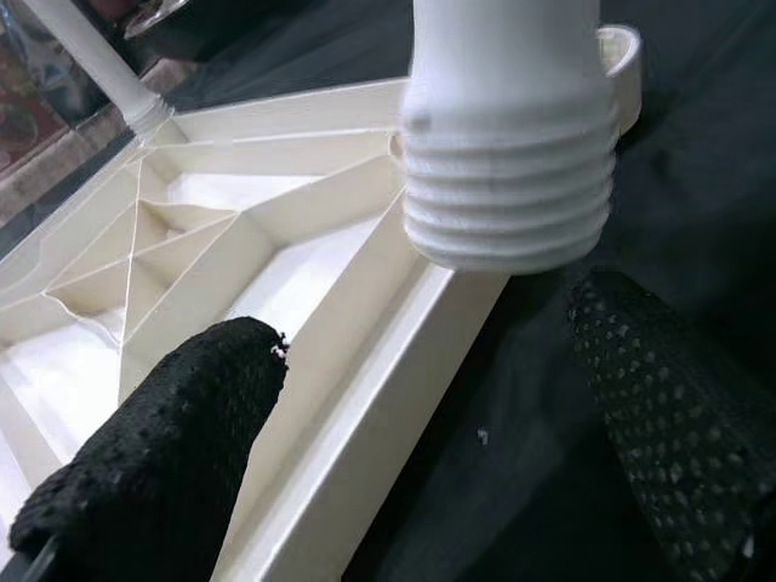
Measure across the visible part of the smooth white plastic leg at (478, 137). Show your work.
Real size ≈ 4.2 cm
Edge pixels: (404, 137), (616, 137)
Size in pixels = 616 − 404 = 212 px
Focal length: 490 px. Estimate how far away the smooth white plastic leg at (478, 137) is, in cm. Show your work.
Distance = focal length × real size / size in pixels = 490 × 4.2 / 212 = 9.7 cm
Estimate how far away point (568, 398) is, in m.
0.156
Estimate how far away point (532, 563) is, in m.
0.131
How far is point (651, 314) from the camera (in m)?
0.078
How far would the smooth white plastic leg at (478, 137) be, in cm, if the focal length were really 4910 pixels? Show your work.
Distance = focal length × real size / size in pixels = 4910 × 4.2 / 212 = 97.3 cm
